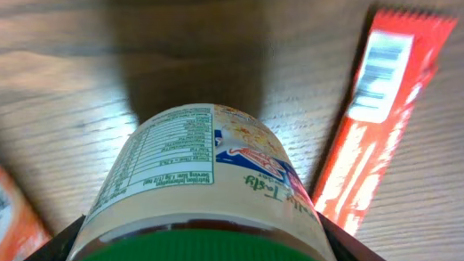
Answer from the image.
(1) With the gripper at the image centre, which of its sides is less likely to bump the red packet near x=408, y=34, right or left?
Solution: left
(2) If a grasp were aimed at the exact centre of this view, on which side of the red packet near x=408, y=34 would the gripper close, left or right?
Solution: left
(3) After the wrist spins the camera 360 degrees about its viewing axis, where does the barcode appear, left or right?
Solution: right
